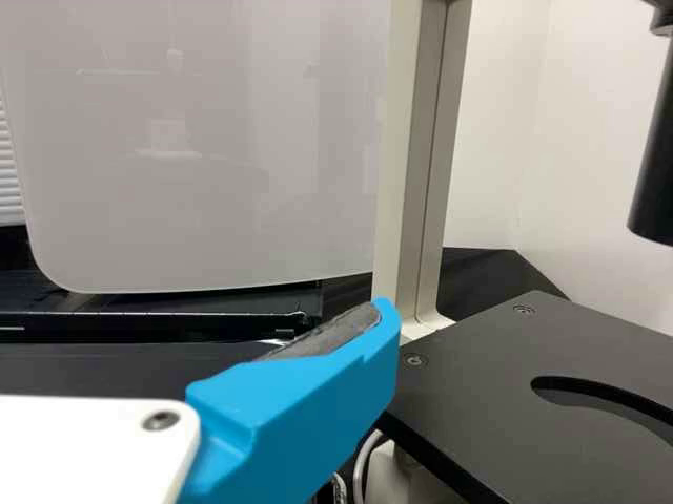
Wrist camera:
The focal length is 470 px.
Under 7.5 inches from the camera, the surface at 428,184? no
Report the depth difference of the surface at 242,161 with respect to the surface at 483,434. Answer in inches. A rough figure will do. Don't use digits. seven inches
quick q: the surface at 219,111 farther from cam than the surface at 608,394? yes
